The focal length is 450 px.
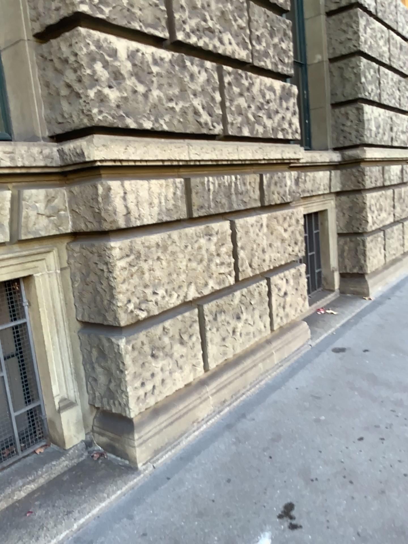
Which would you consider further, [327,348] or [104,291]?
[327,348]

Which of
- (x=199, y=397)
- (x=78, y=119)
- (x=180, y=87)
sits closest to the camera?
(x=78, y=119)

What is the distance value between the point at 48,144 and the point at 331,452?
7.40 ft

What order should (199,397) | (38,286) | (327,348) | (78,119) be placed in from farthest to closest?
(327,348) → (199,397) → (38,286) → (78,119)

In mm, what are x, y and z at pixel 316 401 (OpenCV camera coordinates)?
(785, 937, 3098)

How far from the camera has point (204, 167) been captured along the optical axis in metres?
2.89

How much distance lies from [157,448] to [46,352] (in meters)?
0.83

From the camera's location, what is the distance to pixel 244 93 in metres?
3.19

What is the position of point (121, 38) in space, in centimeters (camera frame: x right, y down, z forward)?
(-43, -119, 234)

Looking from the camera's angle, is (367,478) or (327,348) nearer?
(367,478)

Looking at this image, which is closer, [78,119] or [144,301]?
[78,119]

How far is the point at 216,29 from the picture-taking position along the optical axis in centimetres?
294

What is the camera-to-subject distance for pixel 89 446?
8.39 feet

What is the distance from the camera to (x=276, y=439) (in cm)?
268

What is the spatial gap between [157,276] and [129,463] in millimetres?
1051

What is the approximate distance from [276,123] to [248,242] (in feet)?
3.40

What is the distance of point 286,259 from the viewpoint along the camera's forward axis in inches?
148

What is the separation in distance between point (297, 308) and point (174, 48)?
2.30 meters

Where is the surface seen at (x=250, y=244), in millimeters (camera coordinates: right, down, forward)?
(353, -160, 3314)

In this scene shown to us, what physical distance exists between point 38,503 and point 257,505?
1.07 m

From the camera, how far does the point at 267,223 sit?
352 cm

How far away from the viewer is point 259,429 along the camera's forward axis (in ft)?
9.23

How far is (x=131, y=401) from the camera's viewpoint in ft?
7.99
